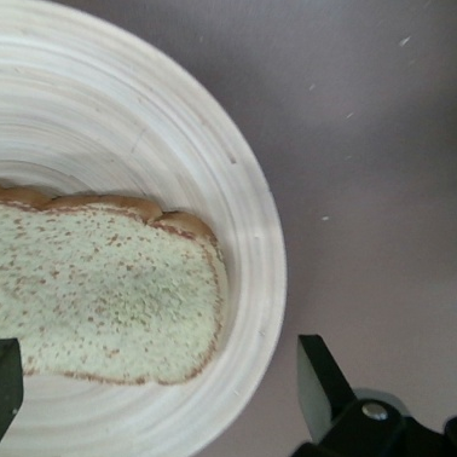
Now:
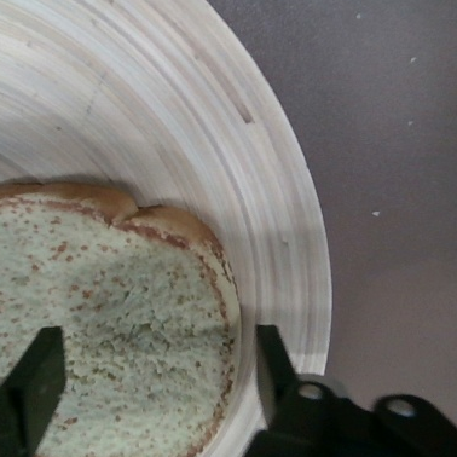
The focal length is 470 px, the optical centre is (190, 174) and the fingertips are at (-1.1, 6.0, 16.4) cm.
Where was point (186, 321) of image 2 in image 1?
[192, 286]
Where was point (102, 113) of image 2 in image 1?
[141, 152]
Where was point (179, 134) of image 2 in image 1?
[190, 167]
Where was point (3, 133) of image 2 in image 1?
[75, 162]
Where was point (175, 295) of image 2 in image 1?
[186, 269]
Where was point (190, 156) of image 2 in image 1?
[197, 181]
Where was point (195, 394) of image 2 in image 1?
[197, 334]
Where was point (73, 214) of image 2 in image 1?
[122, 217]
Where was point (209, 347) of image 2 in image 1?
[207, 303]
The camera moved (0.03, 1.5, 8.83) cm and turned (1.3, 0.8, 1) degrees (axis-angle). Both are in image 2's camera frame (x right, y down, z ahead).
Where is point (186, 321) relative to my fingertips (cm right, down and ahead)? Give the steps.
Same point in image 1: (192, 286)
Lens distortion: small
Without the rotation = (192, 286) rotated by (-1.3, -0.8, -1) degrees = (187, 297)
Shift in y = 297 - 321 = -24 px
Pixels from centre = 297 - 174 = 123 px
Depth = (focal length · move down - pixels from centre · move ahead) / shift = (470 · 1.5 - 123 · 8.83) / (-24) = (705 - 1086.09) / (-24) = -381.09 / (-24) = 15.9 cm
Right of the camera = (x - centre x) · depth / focal length = (186 - 190) · 15.9 / 470 = -0.1 cm
Down from the camera = (y - centre y) · depth / focal length = (321 - 174) · 15.9 / 470 = 5.0 cm
From the fingertips = (right, down, depth) - fingertips = (-0.1, 5.0, 15.9) - (-1.1, 6.0, 16.4) = (1.0, -1.0, -0.5) cm
Between the fingers? yes
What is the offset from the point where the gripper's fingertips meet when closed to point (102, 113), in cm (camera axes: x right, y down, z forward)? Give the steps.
Same point in image 1: (141, 152)
Lens distortion: small
Without the rotation = (141, 152) rotated by (-1.3, -0.8, -1) degrees = (134, 164)
Shift in y = 164 - 113 = 51 px
Pixels from centre = 164 - 174 = -10 px
Depth = (focal length · move down - pixels from centre · move ahead) / shift = (470 · 1.5 - (-10) · 8.83) / 51 = (705 - (-88.3)) / 51 = 793.3 / 51 = 15.6 cm
Right of the camera = (x - centre x) · depth / focal length = (102 - 190) · 15.6 / 470 = -2.9 cm
Down from the camera = (y - centre y) · depth / focal length = (113 - 174) · 15.6 / 470 = -2.0 cm
From the fingertips = (right, down, depth) - fingertips = (-2.9, -2.0, 15.6) - (-1.1, 6.0, 16.4) = (-1.8, -8.0, -0.8) cm
Between the fingers? no
